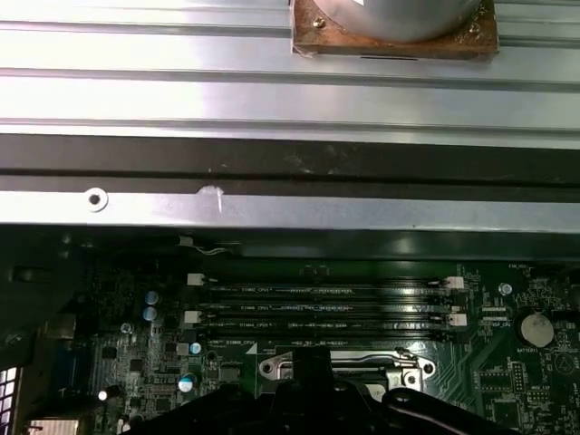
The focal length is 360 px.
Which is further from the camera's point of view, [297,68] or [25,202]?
[297,68]

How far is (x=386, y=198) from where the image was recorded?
75mm

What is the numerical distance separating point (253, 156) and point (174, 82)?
0.731ft

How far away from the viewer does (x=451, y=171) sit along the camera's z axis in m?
0.075

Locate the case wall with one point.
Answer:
(291, 208)

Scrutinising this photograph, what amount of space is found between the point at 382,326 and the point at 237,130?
0.165 meters

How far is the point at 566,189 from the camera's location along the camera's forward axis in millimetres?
77

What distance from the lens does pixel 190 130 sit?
0.843 feet

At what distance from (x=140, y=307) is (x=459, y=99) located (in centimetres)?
26.9

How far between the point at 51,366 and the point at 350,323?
0.167 m

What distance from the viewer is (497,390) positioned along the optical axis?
0.212m

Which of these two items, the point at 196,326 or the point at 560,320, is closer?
the point at 196,326

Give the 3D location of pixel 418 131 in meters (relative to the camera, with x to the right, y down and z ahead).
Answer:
(0.096, -0.067, 0.265)

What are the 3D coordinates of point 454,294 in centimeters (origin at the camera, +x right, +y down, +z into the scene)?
(9.6, 4.2, 20.7)

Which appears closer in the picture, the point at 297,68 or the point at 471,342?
the point at 471,342

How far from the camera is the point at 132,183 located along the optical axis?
0.073 metres

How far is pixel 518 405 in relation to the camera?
0.211m

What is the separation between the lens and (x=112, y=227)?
0.251 ft
